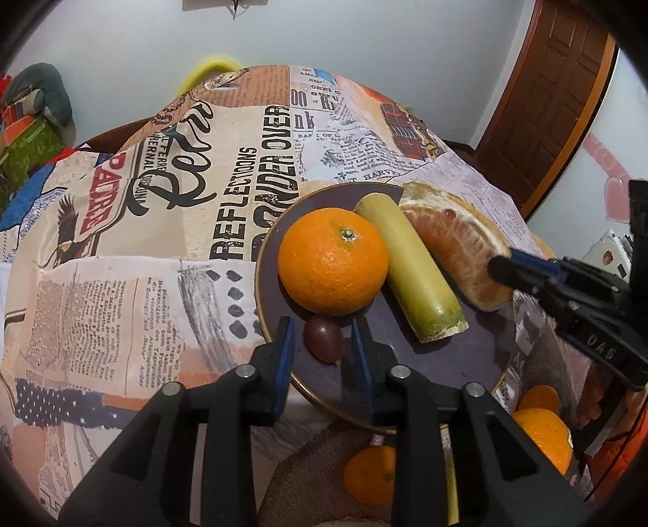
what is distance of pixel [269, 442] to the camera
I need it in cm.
In this image, the depth of pixel [269, 442] is roughly 9.7cm.
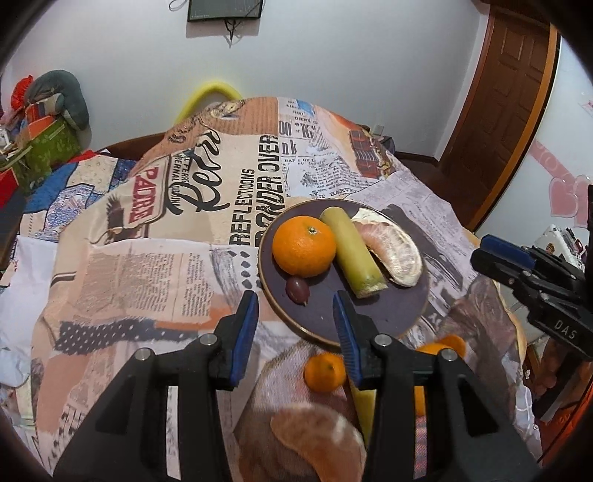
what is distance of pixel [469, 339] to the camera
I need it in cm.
In this image, the depth of pixel [469, 339] is roughly 19.5cm.
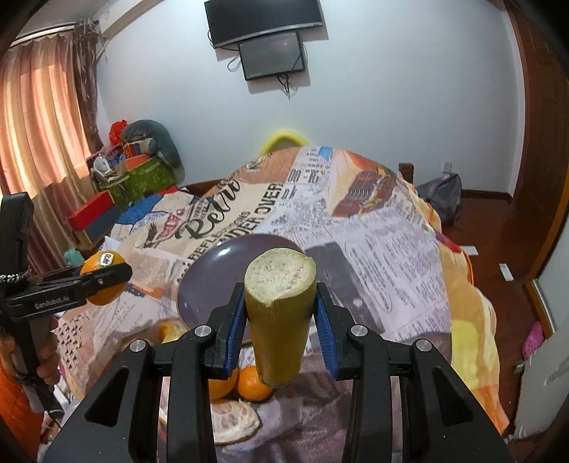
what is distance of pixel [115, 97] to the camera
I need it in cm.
In this image, the depth of pixel [115, 97] is roughly 131.0cm.
